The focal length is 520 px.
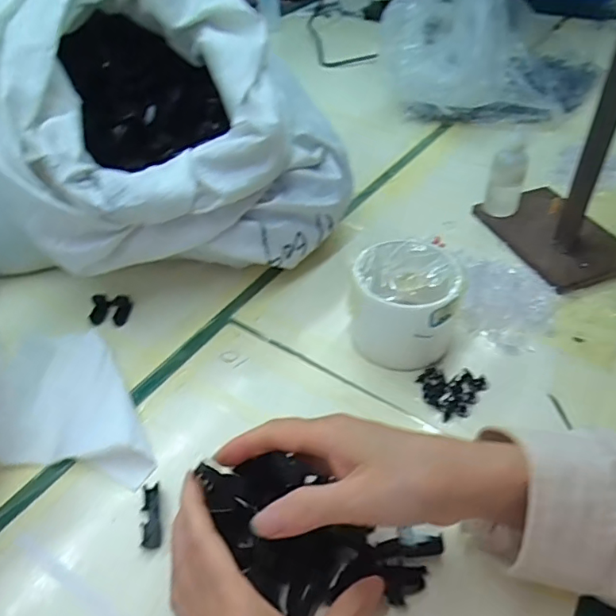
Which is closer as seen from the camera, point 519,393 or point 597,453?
point 597,453

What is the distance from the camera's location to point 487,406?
1.313 ft

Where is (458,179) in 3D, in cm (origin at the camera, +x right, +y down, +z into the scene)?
(18.7, -15.9, 64.3)

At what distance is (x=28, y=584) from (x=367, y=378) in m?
0.268

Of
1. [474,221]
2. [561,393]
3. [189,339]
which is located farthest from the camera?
[474,221]

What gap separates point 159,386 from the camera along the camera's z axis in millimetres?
425

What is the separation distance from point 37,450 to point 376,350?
0.268 metres

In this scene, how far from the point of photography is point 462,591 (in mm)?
305

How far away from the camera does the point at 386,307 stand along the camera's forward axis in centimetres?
38.6

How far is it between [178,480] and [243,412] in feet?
0.231

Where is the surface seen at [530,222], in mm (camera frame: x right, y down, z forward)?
(243, -93, 567)

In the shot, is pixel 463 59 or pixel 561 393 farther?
pixel 463 59

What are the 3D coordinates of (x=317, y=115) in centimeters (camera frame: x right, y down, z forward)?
(1.0, -20.1, 54.1)

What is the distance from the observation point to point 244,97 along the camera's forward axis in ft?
1.553

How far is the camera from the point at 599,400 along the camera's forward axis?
40.2cm

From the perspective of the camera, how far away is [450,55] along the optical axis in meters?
0.705

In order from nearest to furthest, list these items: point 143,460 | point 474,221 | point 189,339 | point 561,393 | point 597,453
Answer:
point 597,453 < point 143,460 < point 561,393 < point 189,339 < point 474,221

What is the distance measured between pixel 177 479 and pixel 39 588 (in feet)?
0.328

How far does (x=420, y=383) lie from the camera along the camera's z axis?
1.358 feet

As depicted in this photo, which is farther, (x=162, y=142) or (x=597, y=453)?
(x=162, y=142)

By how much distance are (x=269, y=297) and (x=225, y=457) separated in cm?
21.5

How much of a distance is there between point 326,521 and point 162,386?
213mm

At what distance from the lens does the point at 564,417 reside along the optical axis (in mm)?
391
